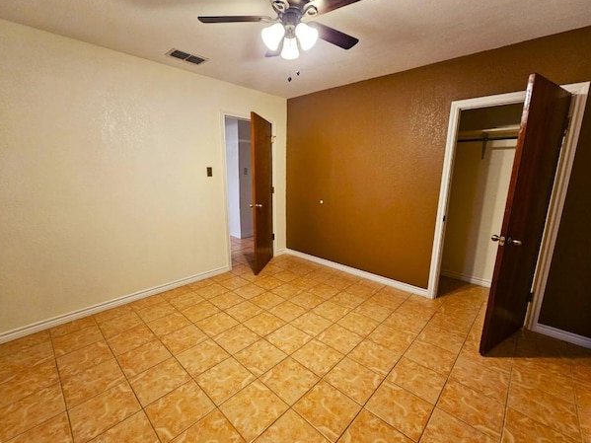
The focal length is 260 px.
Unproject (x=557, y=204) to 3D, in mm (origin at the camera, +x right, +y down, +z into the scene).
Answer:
(2141, -135, 2127)

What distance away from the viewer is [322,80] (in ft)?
10.2

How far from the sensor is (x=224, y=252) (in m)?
3.52

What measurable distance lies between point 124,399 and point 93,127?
2.23 m

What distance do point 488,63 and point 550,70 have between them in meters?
0.44

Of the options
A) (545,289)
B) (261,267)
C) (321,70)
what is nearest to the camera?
(545,289)

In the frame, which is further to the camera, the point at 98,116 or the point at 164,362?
the point at 98,116

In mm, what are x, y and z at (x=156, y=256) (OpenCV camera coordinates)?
(-1586, 395, 2888)

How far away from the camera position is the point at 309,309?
265 cm

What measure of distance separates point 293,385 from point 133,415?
956 millimetres

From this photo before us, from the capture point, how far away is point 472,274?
3366 millimetres

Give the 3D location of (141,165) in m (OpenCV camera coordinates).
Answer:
(-1.61, -0.58, 2.65)

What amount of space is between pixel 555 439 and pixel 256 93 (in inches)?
163

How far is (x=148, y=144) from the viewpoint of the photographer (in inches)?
105

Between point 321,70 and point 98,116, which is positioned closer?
point 98,116

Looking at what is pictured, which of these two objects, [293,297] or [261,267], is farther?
[261,267]

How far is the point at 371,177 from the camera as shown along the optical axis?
3.19 metres

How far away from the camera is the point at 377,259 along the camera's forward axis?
3286 millimetres

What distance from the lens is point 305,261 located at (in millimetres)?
4049

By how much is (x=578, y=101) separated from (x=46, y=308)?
468 centimetres

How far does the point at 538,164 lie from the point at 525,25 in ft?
3.33

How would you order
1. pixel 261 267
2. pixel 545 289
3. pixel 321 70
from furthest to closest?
1. pixel 261 267
2. pixel 321 70
3. pixel 545 289

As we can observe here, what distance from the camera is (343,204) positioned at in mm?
3510
